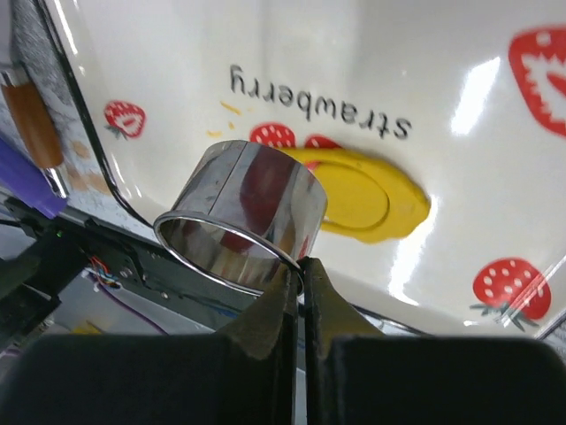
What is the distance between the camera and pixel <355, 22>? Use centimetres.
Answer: 17.5
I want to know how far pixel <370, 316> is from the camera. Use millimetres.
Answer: 306
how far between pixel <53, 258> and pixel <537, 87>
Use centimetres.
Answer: 48.6
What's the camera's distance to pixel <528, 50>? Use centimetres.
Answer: 15.1
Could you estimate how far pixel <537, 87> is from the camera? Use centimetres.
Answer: 15.8
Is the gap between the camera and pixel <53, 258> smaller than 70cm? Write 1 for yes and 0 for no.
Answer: 1
